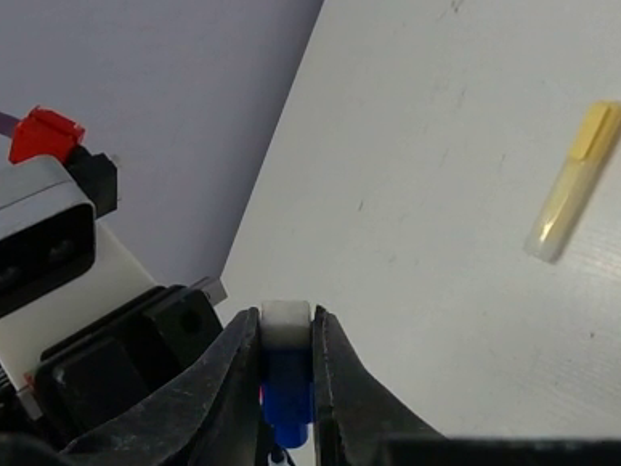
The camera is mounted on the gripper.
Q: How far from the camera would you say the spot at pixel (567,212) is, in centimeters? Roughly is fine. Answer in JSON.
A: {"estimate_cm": 44}
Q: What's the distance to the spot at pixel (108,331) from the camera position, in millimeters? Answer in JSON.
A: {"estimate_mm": 204}
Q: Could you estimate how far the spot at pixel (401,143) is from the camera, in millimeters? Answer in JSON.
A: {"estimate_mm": 611}
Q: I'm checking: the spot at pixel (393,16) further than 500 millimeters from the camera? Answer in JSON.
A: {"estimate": true}
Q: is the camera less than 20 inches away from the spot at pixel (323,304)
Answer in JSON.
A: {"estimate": false}
